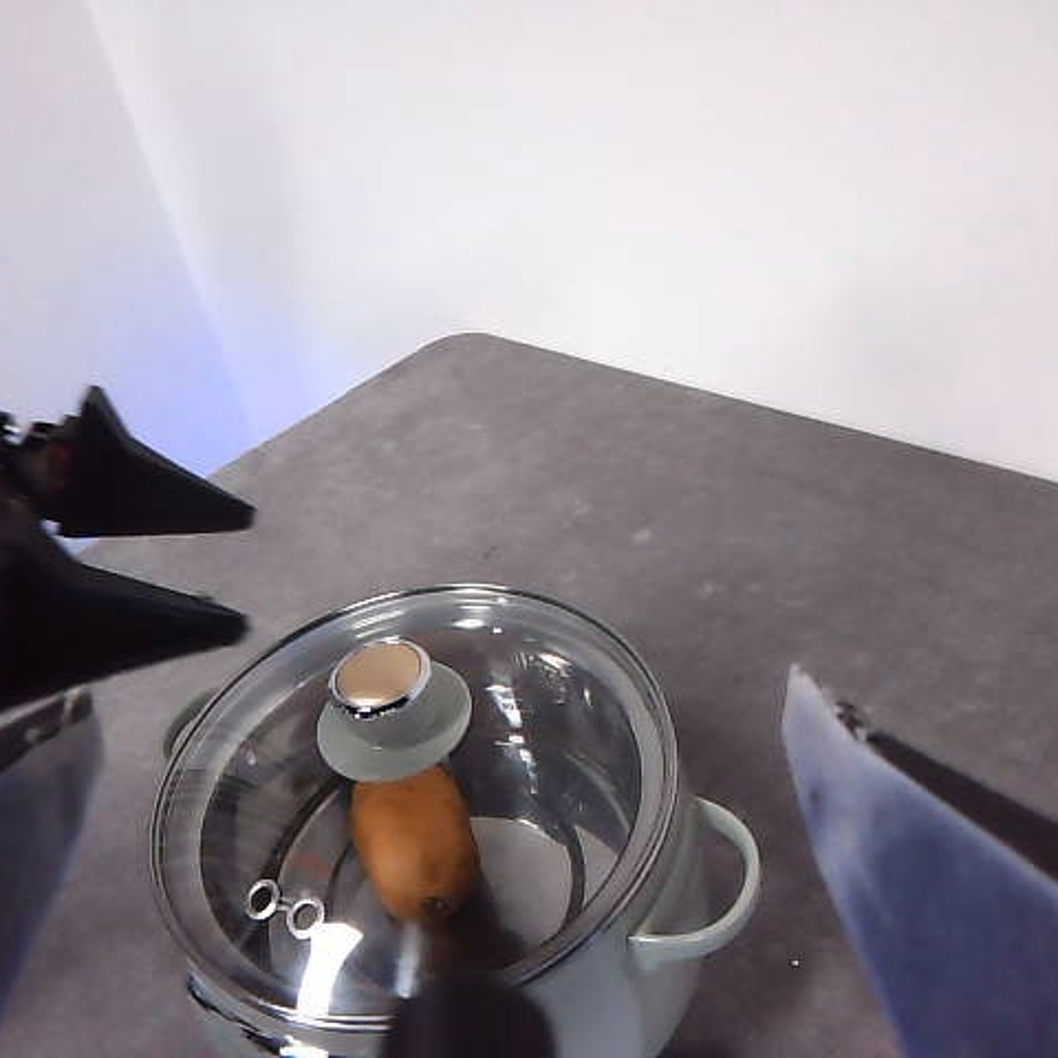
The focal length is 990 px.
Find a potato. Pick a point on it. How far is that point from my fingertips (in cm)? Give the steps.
Where the fingertips would meet: pixel (451, 717), depth: about 13.4 cm
Potato: pixel (411, 843), depth: about 45.5 cm
Forward = object depth - fingertip depth = 45.5 - 13.4 = 32.1 cm
Right of the fingertips: about -1.9 cm
Down from the fingertips: about 11.9 cm
Straight-line distance = sqrt(forward^2 + right^2 + down^2) = sqrt(32.1^2 + (-1.9)^2 + 11.9^2) = 34.3 cm
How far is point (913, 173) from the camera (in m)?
0.675
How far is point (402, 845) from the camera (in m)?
0.456
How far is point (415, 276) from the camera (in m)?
1.144
